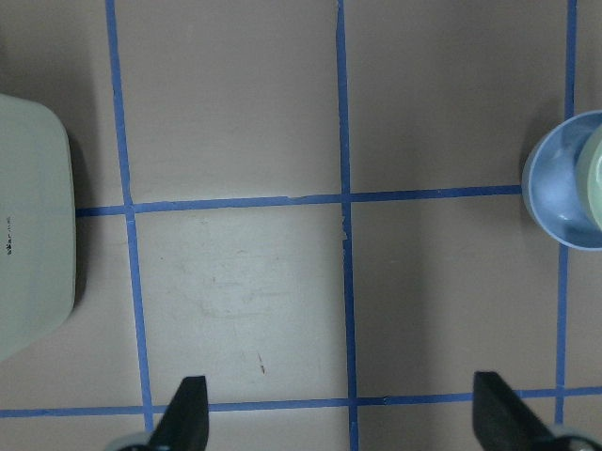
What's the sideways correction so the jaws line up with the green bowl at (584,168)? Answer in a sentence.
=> Laterally, the green bowl lies away from the gripper tips by 24.7 cm right.
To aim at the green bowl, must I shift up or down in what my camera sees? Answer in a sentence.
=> In the wrist camera image, pointing straight at the green bowl requires the gripper to move up.
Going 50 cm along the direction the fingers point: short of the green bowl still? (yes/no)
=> no
